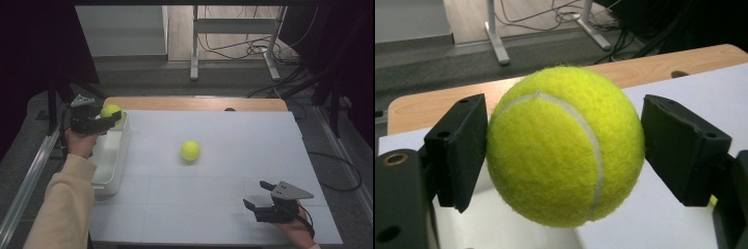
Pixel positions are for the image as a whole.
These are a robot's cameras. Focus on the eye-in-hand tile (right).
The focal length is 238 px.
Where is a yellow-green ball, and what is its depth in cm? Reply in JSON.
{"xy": [565, 145], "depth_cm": 8.3}
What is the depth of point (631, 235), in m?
0.254
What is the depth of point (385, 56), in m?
1.495
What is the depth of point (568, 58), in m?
1.691
